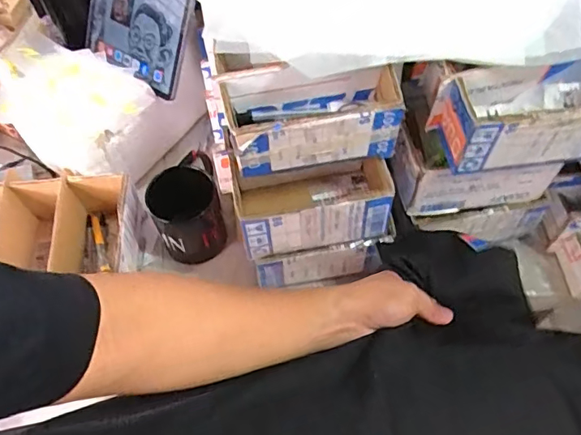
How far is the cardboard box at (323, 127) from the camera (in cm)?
48.7
